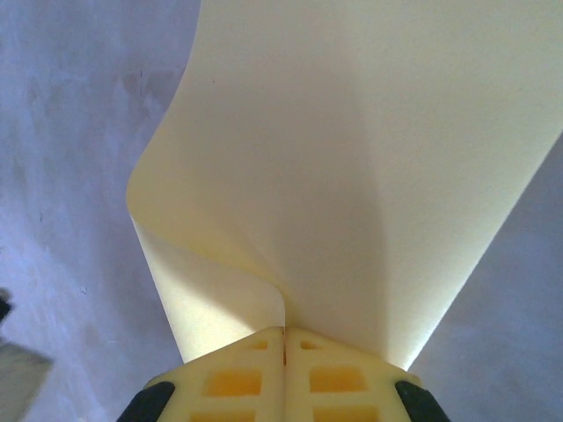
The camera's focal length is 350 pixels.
Operator: What distance is the spot at (x=391, y=170) from the camera at?
Robot: 0.072 metres
Operator: Need to know the nearer one: the spot at (x=538, y=256) or the spot at (x=288, y=154).
Robot: the spot at (x=538, y=256)
Operator: For this image, determine the depth of the spot at (x=91, y=72).
Robot: 0.147 metres
Operator: What's the camera's distance to the spot at (x=224, y=213)?
Robot: 0.100 metres
